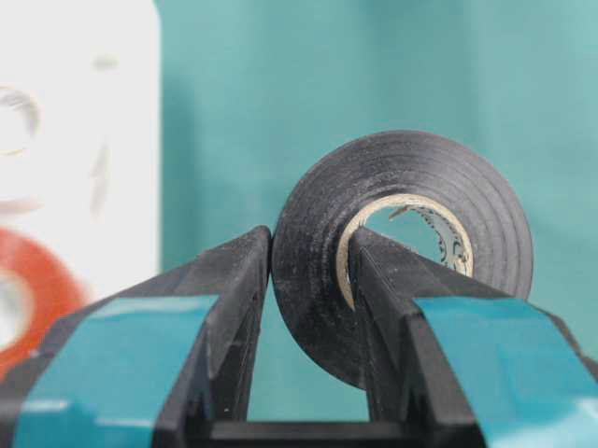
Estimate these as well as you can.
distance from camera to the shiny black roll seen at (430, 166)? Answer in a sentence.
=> The shiny black roll seen at (430, 166) sits 14.1 centimetres from the camera.
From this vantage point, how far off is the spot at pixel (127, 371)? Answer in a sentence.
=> In camera coordinates, the spot at pixel (127, 371) has a depth of 7.7 centimetres.
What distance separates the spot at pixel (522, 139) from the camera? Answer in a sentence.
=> The spot at pixel (522, 139) lies at roughly 28.9 centimetres from the camera.
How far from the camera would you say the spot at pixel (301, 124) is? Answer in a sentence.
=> The spot at pixel (301, 124) sits 29.2 centimetres from the camera.
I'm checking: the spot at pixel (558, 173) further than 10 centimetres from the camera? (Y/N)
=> Y
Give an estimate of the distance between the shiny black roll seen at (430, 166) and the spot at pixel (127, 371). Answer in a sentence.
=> Going straight from the shiny black roll seen at (430, 166) to the spot at pixel (127, 371) covers 9.0 centimetres.
